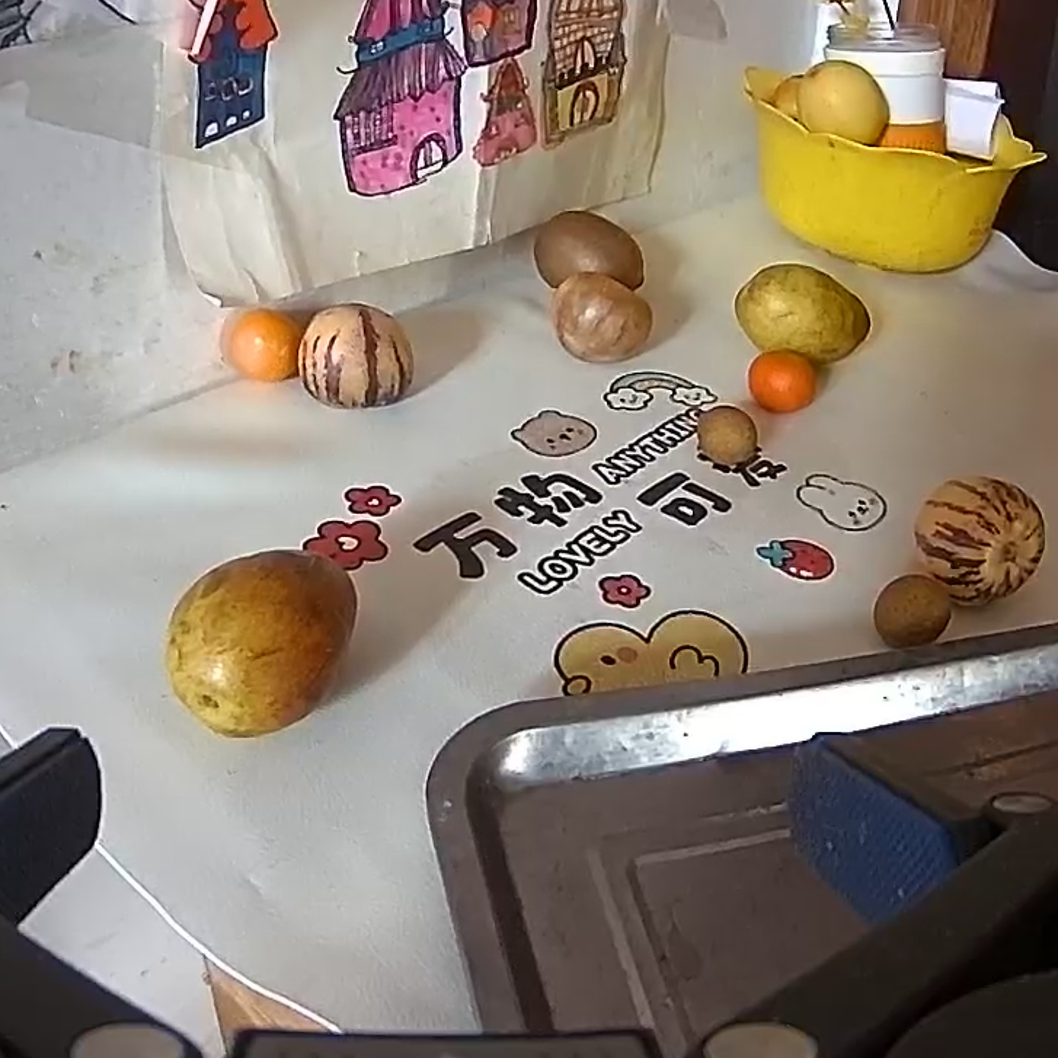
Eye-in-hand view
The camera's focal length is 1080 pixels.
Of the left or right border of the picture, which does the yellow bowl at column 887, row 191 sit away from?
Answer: left
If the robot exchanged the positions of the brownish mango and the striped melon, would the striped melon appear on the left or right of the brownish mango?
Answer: left
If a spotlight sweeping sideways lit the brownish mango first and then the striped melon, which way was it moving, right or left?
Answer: right
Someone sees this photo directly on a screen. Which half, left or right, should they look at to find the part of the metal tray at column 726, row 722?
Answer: right
